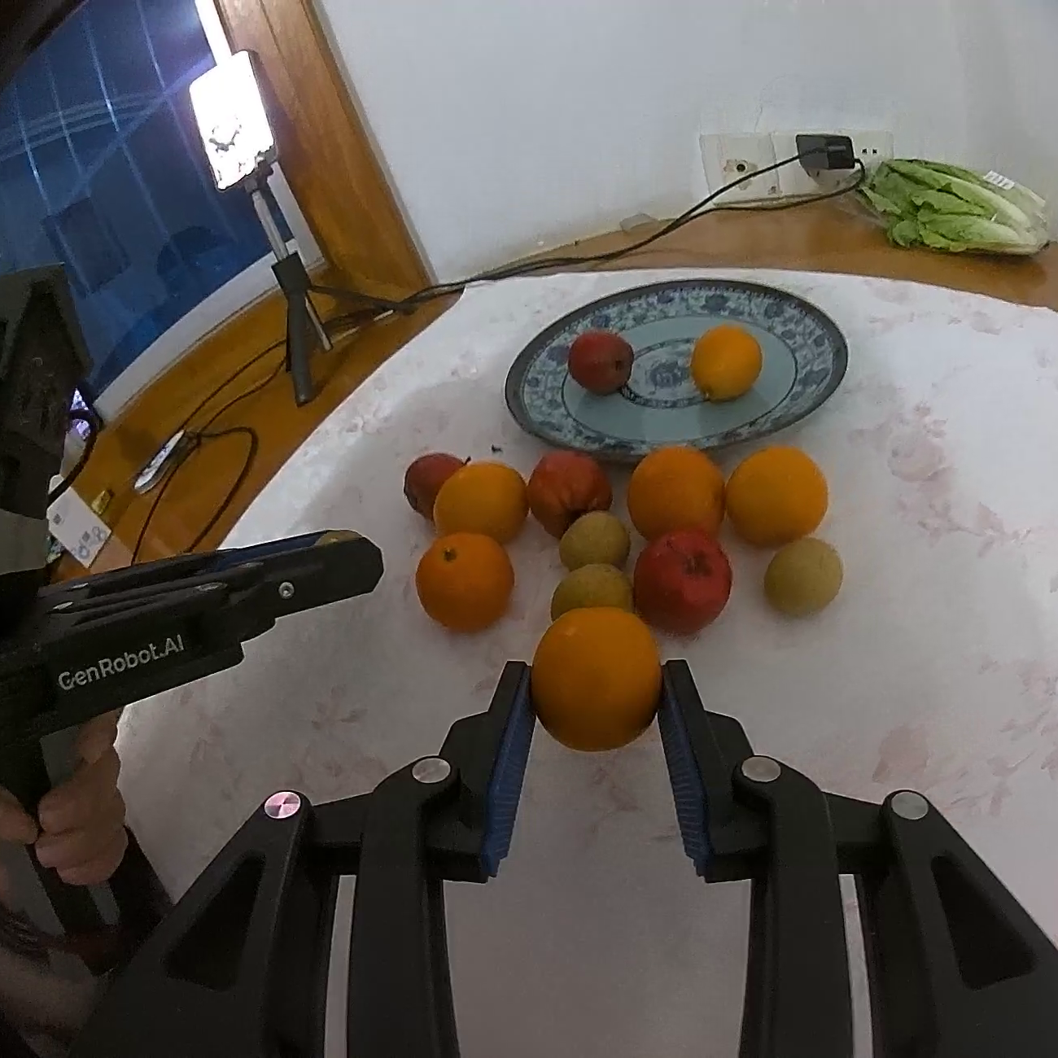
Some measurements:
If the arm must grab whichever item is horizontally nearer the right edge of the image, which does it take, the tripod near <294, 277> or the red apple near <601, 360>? the red apple
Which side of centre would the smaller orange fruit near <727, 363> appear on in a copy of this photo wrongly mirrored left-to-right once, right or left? left
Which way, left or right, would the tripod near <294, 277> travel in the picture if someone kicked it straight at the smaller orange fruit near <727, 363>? right
